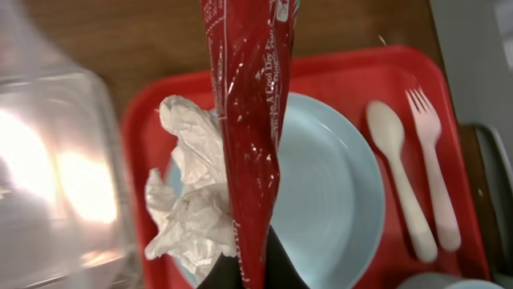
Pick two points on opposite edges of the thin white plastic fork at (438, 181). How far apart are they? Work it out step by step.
True size ≈ 16.1 cm
Opposite edges: (418, 88), (454, 249)
Size in pixels = √((454 − 418)² + (249 − 88)²) = 165 px
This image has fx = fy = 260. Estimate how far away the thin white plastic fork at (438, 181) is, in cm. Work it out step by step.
Depth = focal length × true size ÷ size in pixels = 260 × 16.1 ÷ 165 = 25.4 cm
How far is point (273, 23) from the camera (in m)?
0.061
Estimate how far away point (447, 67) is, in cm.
26.6
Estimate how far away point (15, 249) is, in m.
0.197
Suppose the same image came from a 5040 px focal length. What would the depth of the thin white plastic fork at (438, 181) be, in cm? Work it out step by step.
Depth = focal length × true size ÷ size in pixels = 5040 × 16.1 ÷ 165 = 491.8 cm
